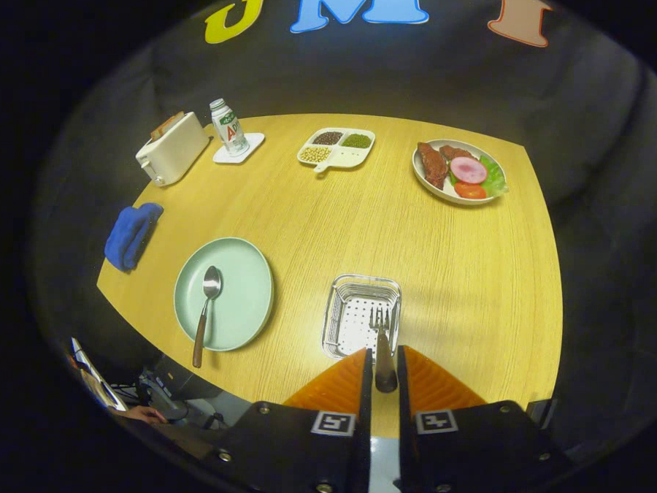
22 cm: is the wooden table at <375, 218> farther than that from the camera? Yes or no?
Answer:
yes
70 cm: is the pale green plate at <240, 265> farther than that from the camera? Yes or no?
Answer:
no
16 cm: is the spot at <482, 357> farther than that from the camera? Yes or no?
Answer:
yes
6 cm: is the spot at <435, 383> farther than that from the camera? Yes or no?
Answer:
yes
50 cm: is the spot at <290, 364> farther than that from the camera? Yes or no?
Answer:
no
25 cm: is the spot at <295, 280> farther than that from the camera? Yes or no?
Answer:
yes
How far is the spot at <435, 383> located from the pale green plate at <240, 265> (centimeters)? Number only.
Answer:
35.9
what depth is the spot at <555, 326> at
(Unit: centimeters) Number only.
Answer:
22.7
